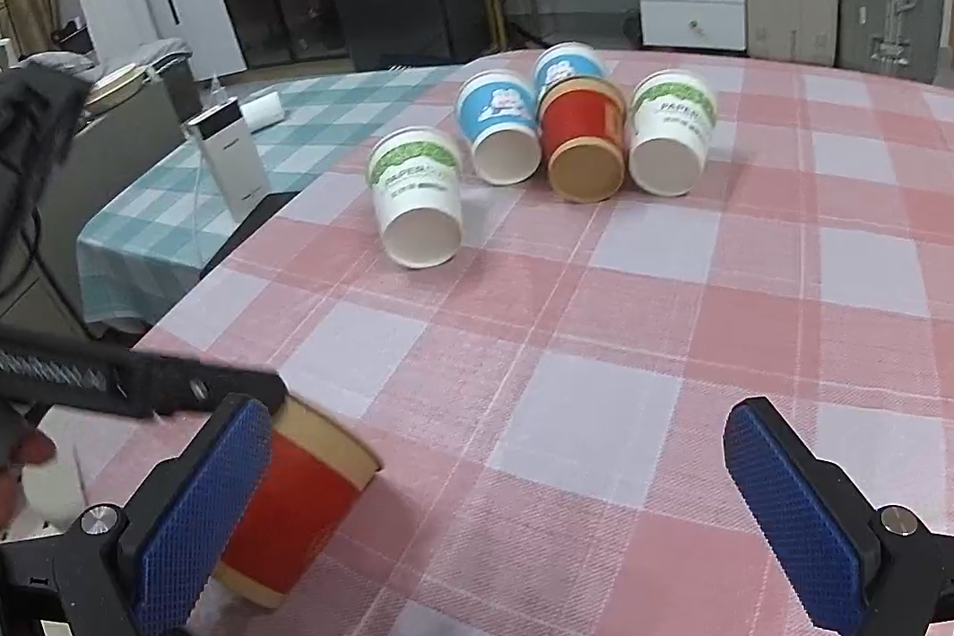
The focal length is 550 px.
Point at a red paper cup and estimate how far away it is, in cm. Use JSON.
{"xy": [579, 114], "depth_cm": 39.5}
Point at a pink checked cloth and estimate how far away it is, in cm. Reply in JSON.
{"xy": [554, 600], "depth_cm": 18.8}
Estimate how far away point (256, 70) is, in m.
2.594
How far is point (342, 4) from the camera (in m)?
2.038
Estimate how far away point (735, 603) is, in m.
0.169
